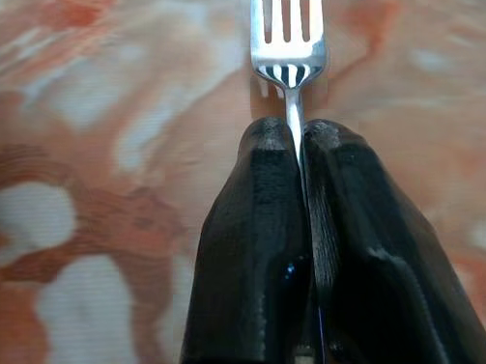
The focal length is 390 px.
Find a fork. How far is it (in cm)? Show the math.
Pixel: (291, 63)
Opposite edges: (254, 71), (324, 65)
Apparent size = sqrt((324 - 254)^2 + (71 - 65)^2) = 70 px
Real size ≈ 2.4 cm
Depth = focal length * real size / apparent size = 390 * 2.4 / 70 = 13.4 cm
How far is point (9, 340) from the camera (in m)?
0.087
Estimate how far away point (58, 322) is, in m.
0.088
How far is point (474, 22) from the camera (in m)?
0.146
